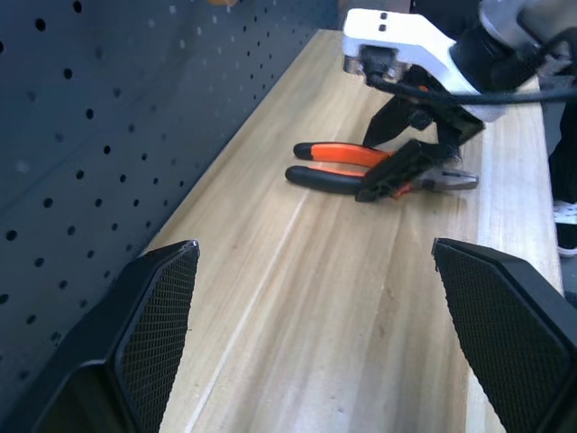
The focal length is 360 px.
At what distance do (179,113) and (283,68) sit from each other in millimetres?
213

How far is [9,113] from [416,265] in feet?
0.805

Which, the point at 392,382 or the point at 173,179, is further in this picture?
the point at 173,179

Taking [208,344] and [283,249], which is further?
[283,249]

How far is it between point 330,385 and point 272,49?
359 millimetres

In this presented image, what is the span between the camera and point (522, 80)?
0.193m

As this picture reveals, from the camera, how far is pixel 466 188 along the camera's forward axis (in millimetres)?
281

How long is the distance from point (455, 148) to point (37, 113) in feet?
0.804

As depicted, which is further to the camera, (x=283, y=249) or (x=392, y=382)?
(x=283, y=249)

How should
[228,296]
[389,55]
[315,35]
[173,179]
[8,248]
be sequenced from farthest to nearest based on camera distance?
1. [315,35]
2. [173,179]
3. [228,296]
4. [389,55]
5. [8,248]

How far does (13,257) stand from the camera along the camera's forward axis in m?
0.178

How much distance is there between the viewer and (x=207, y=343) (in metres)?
0.220

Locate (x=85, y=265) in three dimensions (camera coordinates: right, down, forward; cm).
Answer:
(-12.9, 3.0, 22.2)

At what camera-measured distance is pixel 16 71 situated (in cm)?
15.7

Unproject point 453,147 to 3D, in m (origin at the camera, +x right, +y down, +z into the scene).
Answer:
(0.110, -0.048, 0.238)

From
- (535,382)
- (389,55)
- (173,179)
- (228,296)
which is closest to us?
(535,382)

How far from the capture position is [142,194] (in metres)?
0.258

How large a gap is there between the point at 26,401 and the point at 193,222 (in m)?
0.236

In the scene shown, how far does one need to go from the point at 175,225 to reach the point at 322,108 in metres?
0.206

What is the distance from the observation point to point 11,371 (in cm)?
19.3

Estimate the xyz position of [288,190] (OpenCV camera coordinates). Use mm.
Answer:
(-1, -24, 304)

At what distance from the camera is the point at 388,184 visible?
0.269m

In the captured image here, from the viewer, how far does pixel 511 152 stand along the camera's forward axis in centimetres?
31.7
